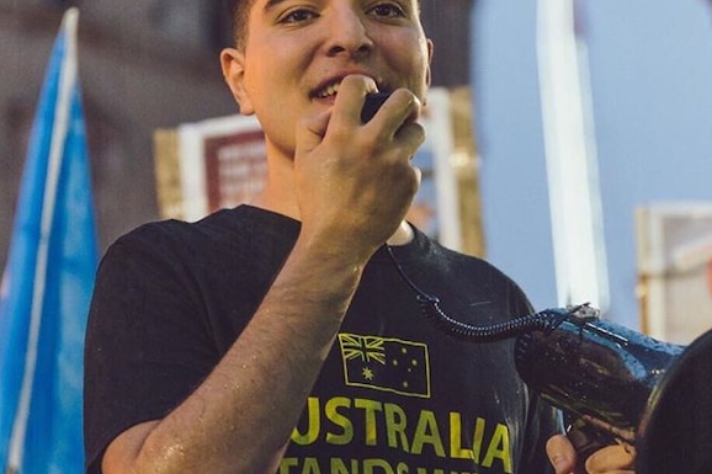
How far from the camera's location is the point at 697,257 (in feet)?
19.8

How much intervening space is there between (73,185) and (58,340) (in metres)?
0.60

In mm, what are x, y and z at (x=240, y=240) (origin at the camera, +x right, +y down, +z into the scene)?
(-137, 4, 2601)

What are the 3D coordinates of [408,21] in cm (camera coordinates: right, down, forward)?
(6, -26, 264)

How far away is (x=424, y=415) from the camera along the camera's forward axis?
8.27 ft

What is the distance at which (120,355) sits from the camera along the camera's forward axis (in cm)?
241

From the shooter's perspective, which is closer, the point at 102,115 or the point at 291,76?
the point at 291,76

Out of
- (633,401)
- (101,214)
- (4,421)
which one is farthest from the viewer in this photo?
(101,214)

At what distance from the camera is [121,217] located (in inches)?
848

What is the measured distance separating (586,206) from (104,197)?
1522cm

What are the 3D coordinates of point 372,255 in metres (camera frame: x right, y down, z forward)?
(0.02, 0.02, 2.50)

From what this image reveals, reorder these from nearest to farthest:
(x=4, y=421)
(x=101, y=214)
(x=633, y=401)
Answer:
(x=633, y=401) → (x=4, y=421) → (x=101, y=214)

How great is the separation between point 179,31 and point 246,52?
20487 mm

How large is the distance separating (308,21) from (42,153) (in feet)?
12.9

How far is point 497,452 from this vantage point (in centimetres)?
258

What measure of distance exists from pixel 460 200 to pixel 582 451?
4.62 meters

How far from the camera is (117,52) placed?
2249 centimetres

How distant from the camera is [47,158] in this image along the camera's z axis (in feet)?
21.1

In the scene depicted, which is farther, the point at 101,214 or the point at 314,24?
the point at 101,214

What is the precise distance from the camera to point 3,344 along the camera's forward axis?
593 centimetres

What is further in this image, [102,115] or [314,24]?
[102,115]

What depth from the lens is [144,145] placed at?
73.8 ft

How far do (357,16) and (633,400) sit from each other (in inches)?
24.3
